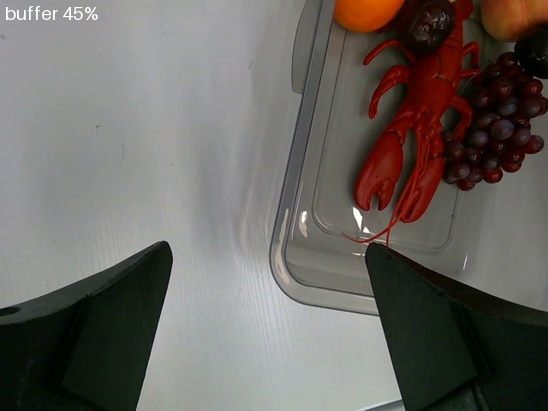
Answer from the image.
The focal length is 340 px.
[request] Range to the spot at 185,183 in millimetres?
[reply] 333 mm
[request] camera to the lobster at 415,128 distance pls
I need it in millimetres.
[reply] 352 mm
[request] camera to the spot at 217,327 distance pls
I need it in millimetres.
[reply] 343 mm
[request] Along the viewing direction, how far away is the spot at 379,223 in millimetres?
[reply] 381 mm
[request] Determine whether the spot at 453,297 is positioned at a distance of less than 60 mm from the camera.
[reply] no
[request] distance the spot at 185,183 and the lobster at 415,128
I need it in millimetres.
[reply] 247 mm
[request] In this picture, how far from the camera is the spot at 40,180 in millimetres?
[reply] 303 mm
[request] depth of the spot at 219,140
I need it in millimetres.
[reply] 341 mm
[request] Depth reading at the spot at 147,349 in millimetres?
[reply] 119 mm
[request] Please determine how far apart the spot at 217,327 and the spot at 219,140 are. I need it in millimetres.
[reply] 192 mm
